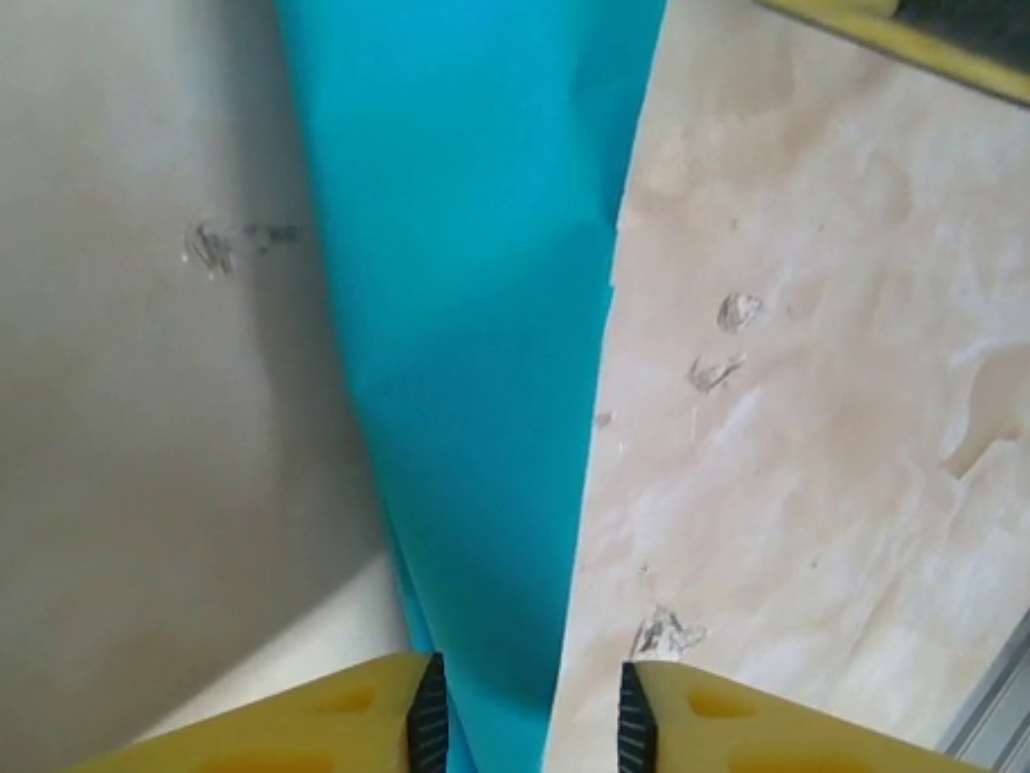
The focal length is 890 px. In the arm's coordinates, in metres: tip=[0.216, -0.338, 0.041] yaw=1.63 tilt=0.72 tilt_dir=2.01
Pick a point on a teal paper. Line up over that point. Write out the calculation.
Teal paper: pixel (469, 30)
Going straight down, the gripper lands at: (429, 626)
Gap right in the picture ≈ 0.006 m
Gap up in the picture ≈ 0.070 m
Picture right, in the arm's axes = (cos(yaw), sin(yaw)) = (cos(1.63), sin(1.63)) = (-0.059, 0.998)
Picture up, in the arm's axes = (-sin(yaw), cos(yaw)) = (-0.998, -0.059)
Move = gap right * picture right + gap up * picture up = 0.006 * (-0.059, 0.998) + 0.070 * (-0.998, -0.059) = (-0.070, 0.002) m
Goal = tip + move = (0.216, -0.338) + (-0.070, 0.002) = (0.146, -0.336) m
Length of the move = sqrt((-0.070)^2 + 0.002^2) = 0.070 m
Lined up to begin with (within 0.02 m)? 0.070 >= 0.02, so no
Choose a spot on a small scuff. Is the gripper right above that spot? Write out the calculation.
Small scuff: pixel (661, 638)
Going straight down, the gripper lands at: (429, 626)
Gap right in the picture ≈ 0.049 m
Gap up in the picture ≈ -0.020 m
Picture right, in the arm's axes = (cos(yaw), sin(yaw)) = (cos(1.63), sin(1.63)) = (-0.059, 0.998)
Picture up, in the arm's axes = (-sin(yaw), cos(yaw)) = (-0.998, -0.059)
Move = gap right * picture right + gap up * picture up = 0.049 * (-0.059, 0.998) + (-0.020) * (-0.998, -0.059) = (0.017, 0.050) m
Goal = tip + move = (0.216, -0.338) + (0.017, 0.050) = (0.233, -0.288) m
Length of the move = sqrt(0.017^2 + 0.050^2) = 0.053 m
Lined up (within 0.02 m)? 0.053 >= 0.02, so no
